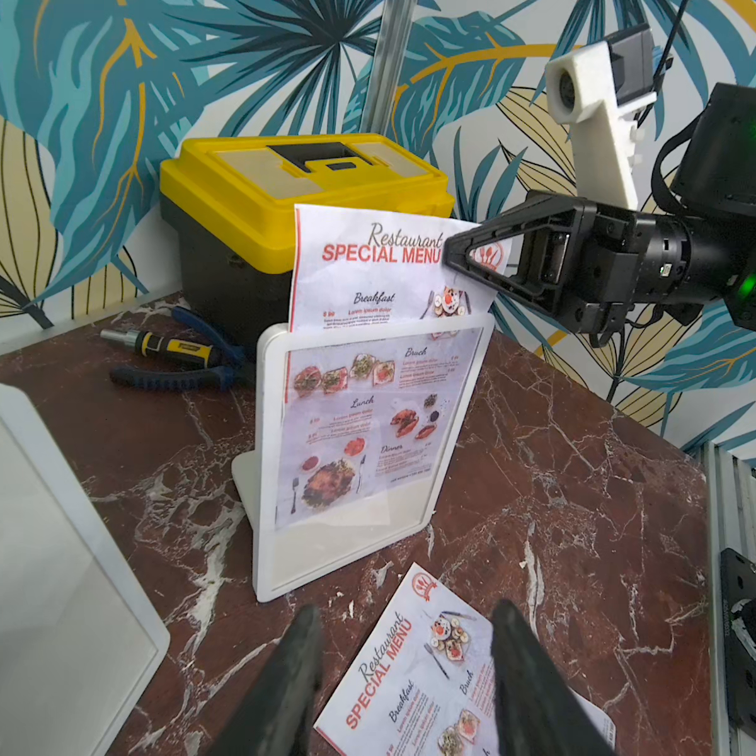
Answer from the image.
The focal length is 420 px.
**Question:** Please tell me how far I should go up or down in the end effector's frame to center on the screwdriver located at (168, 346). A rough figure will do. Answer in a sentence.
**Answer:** The up/down move of the end effector in its own frame that lines it up with the screwdriver located at (168, 346) is 9 centimeters down.

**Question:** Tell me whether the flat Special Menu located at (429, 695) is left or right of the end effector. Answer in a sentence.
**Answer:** That's right.

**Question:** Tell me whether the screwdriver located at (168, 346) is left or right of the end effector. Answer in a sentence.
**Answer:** That's left.

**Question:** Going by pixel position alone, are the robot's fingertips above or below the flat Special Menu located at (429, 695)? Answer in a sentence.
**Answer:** In the picture, the robot's fingertips are above the flat Special Menu located at (429, 695).

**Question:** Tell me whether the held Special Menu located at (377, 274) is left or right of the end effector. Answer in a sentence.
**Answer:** That's left.

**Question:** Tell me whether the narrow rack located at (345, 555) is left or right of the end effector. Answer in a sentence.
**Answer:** That's left.

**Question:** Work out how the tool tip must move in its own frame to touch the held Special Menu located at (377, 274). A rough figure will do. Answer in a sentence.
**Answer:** Measured from the fingertips in the tool frame, the held Special Menu located at (377, 274) lies 2 centimeters to the left, 3 centimeters up and 17 centimeters forward.

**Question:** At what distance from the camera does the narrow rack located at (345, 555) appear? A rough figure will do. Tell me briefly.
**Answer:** 36 centimeters, roughly.

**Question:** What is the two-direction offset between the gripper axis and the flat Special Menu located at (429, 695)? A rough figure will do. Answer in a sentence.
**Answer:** Go 2 centimeters to the right and 26 centimeters down.

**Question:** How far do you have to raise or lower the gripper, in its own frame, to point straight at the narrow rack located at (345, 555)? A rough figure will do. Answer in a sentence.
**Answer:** In the gripper's own frame, the vertical correction needed to align with the narrow rack located at (345, 555) is 20 centimeters down.

